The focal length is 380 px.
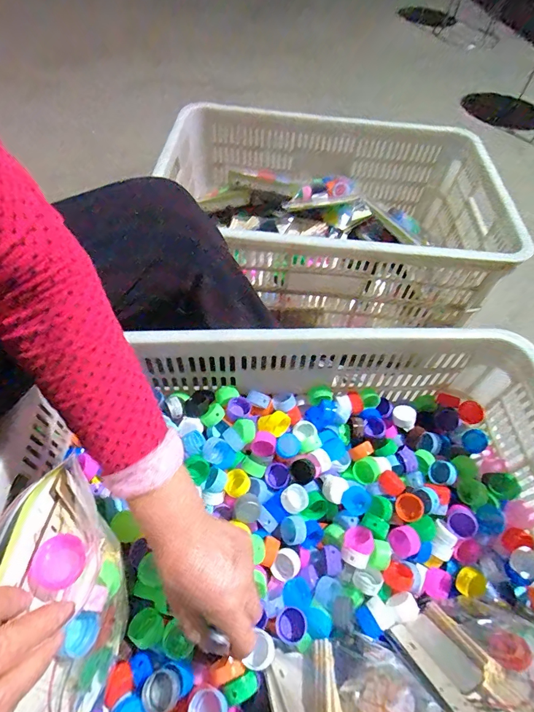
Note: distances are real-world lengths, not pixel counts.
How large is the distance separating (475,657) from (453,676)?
2.6cm

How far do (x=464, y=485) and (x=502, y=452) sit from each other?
7.7 centimetres

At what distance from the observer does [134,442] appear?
1.013ft

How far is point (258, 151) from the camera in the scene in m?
0.830

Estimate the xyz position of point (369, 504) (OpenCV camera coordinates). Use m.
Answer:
(0.127, 0.184, 0.474)

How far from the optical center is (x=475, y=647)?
1.164 ft

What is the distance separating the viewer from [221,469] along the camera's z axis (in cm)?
48.2

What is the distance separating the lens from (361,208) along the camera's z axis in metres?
0.778

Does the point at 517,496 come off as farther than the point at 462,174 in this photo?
No

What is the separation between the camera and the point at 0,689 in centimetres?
18.8

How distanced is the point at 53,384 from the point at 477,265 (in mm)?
576

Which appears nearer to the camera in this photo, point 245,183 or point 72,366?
point 72,366

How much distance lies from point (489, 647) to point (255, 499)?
0.878ft

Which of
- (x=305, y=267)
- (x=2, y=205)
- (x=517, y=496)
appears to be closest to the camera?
(x=2, y=205)

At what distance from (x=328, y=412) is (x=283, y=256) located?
25.0 cm

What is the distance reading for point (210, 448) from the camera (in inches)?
19.50

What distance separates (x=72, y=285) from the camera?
0.280 m

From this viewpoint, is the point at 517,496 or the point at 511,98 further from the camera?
the point at 511,98

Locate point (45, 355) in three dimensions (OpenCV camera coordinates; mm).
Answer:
(-166, -1, 286)

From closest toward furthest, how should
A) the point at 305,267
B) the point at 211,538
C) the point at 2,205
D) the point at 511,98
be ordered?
the point at 2,205 → the point at 211,538 → the point at 305,267 → the point at 511,98

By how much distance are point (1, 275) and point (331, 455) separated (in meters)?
0.430

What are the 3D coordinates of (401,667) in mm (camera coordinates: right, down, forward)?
(125, 289, 354)

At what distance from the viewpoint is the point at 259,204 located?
0.786 meters
